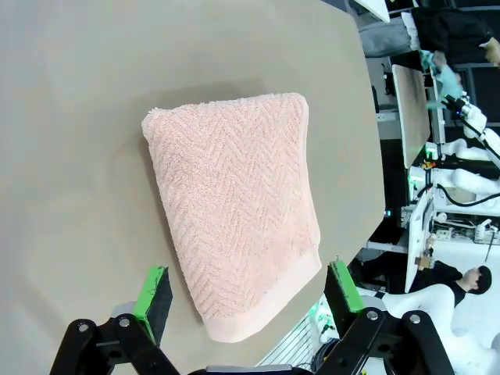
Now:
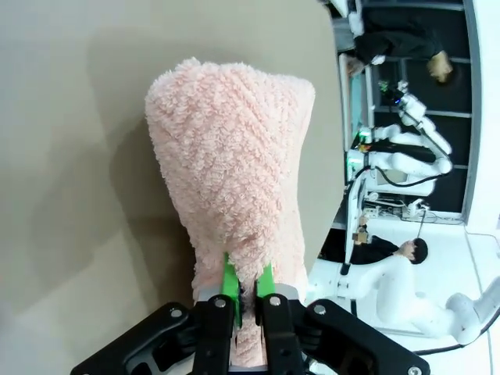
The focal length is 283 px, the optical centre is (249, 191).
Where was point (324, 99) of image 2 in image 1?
[341, 109]
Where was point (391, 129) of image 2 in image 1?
[457, 143]
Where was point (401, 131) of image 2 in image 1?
[468, 146]
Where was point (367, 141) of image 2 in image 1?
[433, 157]
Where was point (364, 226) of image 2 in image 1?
[430, 249]
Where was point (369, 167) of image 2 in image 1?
[432, 185]
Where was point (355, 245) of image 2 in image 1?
[418, 271]
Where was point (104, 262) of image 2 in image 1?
[14, 249]
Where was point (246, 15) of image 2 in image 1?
[188, 31]
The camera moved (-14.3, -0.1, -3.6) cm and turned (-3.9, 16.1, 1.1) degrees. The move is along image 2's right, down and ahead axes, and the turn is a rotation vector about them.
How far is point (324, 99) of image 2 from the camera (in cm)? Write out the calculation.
Same point in image 1: (341, 109)
Lens distortion: too large to triangulate
Estimated depth ≈ 61.3 cm
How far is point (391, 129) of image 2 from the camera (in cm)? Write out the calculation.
Same point in image 1: (457, 143)
Lens distortion: too large to triangulate
Estimated depth ≈ 233.8 cm
